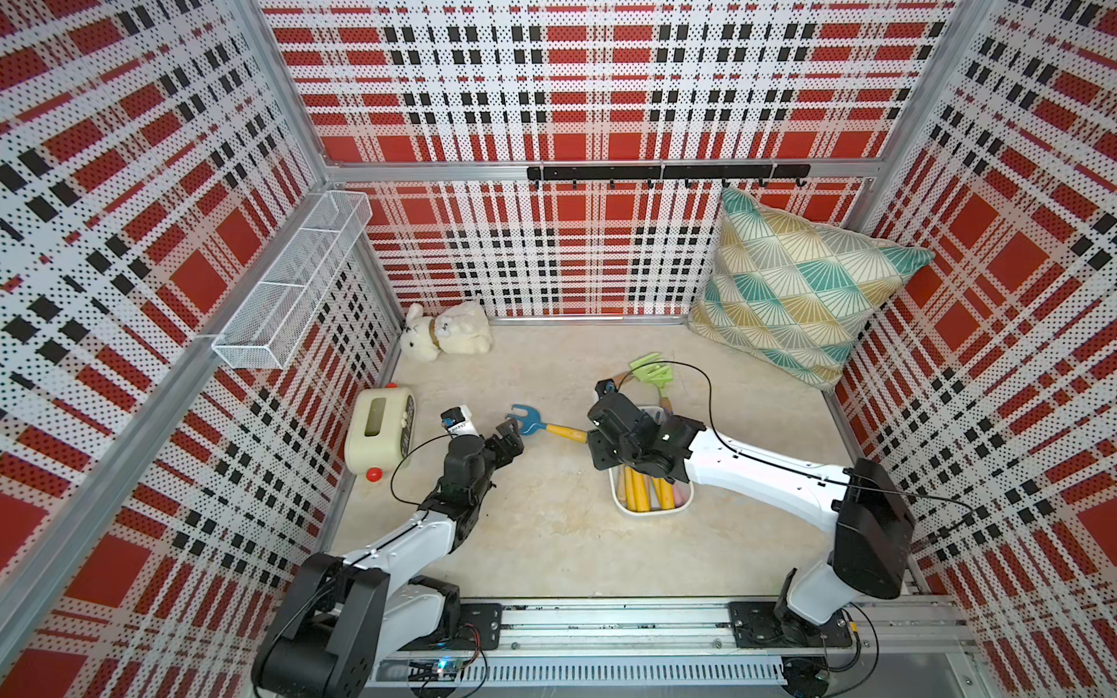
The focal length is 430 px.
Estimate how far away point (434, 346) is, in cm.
110.9
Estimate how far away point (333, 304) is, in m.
0.98
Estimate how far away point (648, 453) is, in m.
0.59
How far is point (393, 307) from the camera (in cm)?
121.1
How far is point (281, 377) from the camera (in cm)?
80.3
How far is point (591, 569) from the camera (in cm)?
81.1
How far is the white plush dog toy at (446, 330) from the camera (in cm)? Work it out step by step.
True size: about 23.2 cm
Endpoints: (400, 332), (492, 329)
Apparent size = sqrt((492 - 400)^2 + (332 - 329)^2) = 92 px
Distance from the camera = focal length * true size / apparent size = 430 * 23.2 / 92 = 108.4 cm
